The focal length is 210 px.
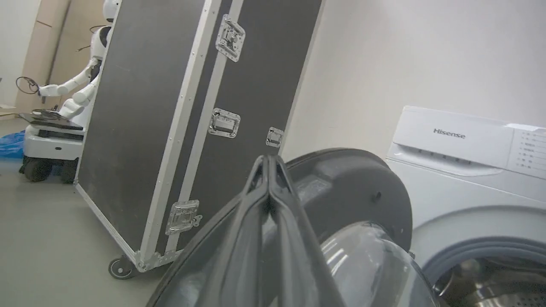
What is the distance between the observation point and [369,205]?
0.839 ft

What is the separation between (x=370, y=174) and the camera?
0.809ft

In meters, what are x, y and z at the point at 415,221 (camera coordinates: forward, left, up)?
(0.440, -0.310, -0.157)

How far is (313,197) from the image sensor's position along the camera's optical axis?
192 mm

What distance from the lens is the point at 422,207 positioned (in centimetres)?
43.3

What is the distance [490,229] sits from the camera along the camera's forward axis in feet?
1.22

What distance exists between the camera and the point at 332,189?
20.5 cm

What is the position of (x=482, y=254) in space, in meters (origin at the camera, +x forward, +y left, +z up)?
(0.378, -0.407, -0.205)

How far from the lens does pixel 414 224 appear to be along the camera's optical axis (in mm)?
442

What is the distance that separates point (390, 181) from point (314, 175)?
0.468 ft

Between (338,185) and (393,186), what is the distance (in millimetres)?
132

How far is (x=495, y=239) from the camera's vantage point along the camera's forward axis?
36.9cm

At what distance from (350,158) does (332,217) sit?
0.07 m

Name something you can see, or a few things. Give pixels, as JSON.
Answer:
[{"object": "tall black case", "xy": [170, 106]}]

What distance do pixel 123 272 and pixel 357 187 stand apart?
1016mm
